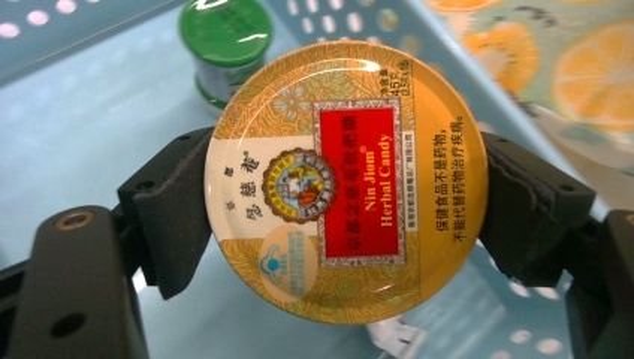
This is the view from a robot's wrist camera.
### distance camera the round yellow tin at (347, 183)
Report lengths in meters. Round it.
0.07 m

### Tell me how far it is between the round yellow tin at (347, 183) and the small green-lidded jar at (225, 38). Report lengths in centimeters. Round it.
10 cm

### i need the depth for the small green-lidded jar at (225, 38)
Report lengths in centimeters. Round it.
14 cm

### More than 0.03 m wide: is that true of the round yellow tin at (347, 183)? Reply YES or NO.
YES

